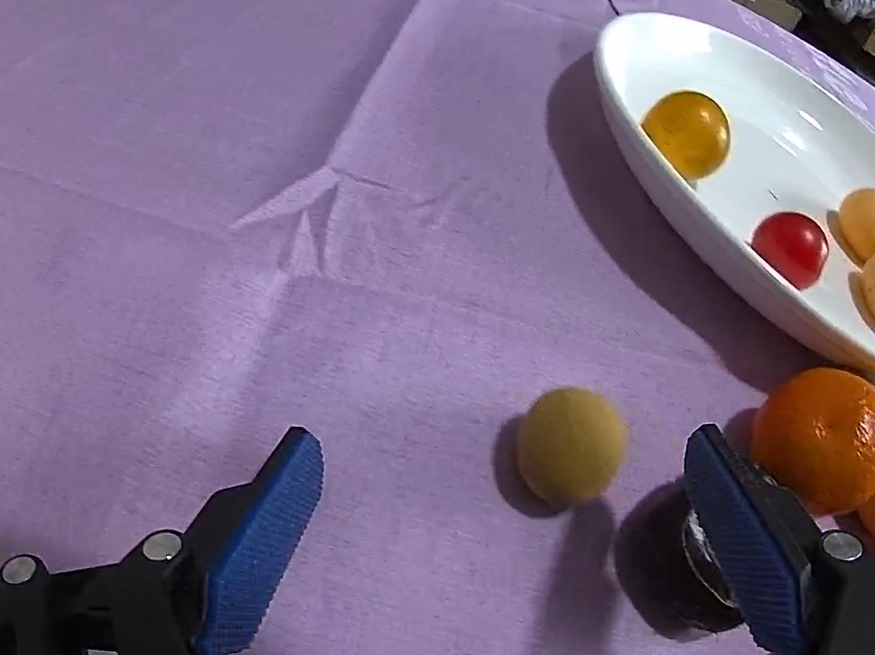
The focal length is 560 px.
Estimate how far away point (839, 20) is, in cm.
103.6
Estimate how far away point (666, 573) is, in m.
0.119
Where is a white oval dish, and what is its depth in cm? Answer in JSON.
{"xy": [693, 205], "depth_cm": 17.3}
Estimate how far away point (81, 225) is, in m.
0.135
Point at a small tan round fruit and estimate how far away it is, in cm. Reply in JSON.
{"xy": [571, 445], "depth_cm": 12.7}
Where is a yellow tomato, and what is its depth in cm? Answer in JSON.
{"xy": [686, 132], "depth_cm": 20.6}
